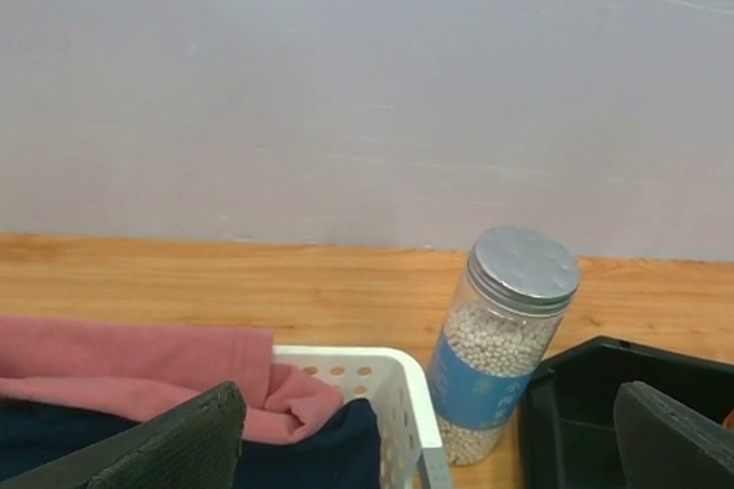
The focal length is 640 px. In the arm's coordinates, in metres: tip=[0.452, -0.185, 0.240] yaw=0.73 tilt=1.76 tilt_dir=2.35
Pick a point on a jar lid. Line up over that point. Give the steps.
Jar lid: pixel (522, 268)
Spot straight below the gripper: below the image
Offset right in the image ~ 0.056 m
Offset up in the image ~ 0.158 m
Image right, in the arm's axes = (cos(yaw), sin(yaw)) = (cos(0.73), sin(0.73)) = (0.745, 0.667)
Image up, in the arm's axes = (-sin(yaw), cos(yaw)) = (-0.667, 0.745)
Move = offset right * image right + offset up * image up = 0.056 * (0.745, 0.667) + 0.158 * (-0.667, 0.745) = (-0.064, 0.155) m
Goal = tip + move = (0.452, -0.185) + (-0.064, 0.155) = (0.388, -0.030) m
Length of the move = sqrt((-0.064)**2 + 0.155**2) = 0.168 m
Lined up before moving (within 0.02 m)? 0.168 >= 0.02, so no
